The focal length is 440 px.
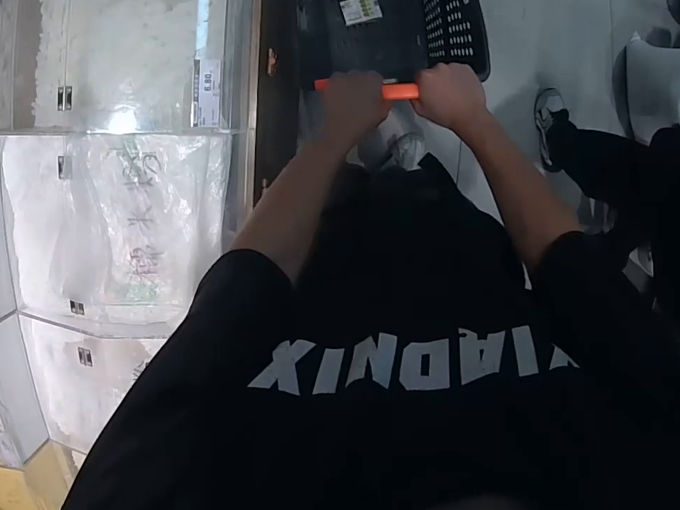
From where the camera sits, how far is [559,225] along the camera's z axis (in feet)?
1.38

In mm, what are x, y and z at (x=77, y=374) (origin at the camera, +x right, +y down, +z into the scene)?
(-494, 249, 711)

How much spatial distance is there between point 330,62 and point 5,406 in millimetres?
1267

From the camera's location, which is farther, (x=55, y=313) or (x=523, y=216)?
(x=55, y=313)

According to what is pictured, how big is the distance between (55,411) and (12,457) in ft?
0.51

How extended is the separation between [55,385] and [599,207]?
5.902 ft

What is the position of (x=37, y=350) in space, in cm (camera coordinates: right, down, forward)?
(-57.8, 21.0, 68.8)

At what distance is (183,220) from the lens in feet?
2.02

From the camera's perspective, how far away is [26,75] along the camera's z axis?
1.859 feet

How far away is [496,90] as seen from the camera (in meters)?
1.39

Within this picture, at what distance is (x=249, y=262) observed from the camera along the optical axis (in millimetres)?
389

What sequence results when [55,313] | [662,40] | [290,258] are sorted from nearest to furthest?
1. [290,258]
2. [55,313]
3. [662,40]

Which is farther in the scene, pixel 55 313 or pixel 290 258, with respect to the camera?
pixel 55 313

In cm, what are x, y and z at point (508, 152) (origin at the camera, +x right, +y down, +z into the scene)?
(20.6, -11.6, 48.7)

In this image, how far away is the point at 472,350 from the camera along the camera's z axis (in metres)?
0.31

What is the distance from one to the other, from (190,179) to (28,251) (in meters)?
0.33

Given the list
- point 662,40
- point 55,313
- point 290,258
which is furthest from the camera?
point 662,40

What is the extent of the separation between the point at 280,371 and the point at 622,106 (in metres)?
1.64

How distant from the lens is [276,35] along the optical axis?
0.85m

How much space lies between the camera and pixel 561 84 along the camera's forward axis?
4.405 feet

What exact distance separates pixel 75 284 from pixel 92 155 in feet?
0.70

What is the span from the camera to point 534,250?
17.02 inches
